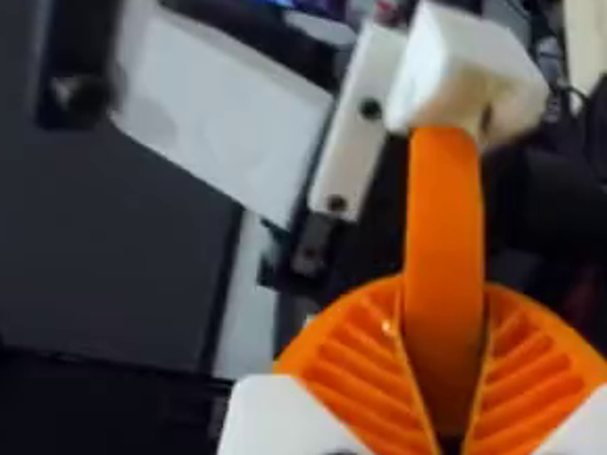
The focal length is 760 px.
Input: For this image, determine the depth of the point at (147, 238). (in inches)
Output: About 80 inches from the camera.
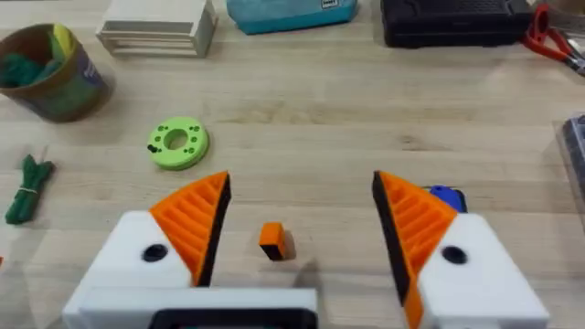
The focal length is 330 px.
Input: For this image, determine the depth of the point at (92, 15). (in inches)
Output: About 27 inches from the camera.
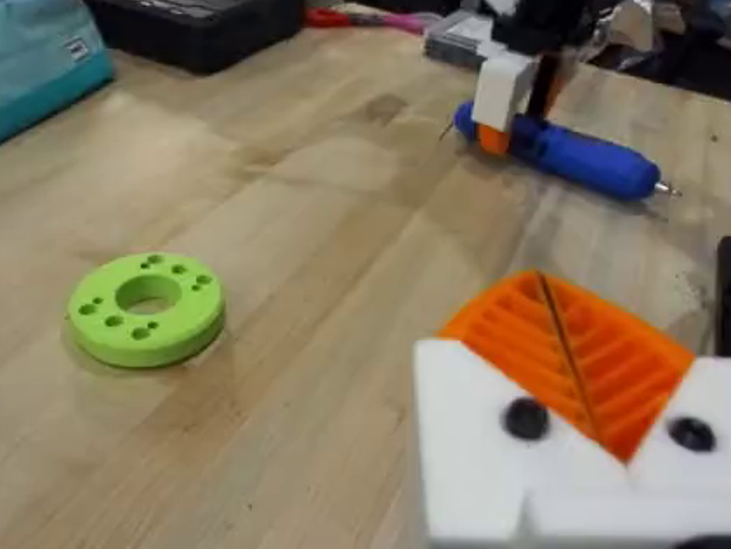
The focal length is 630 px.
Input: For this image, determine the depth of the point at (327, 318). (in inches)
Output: About 16 inches from the camera.
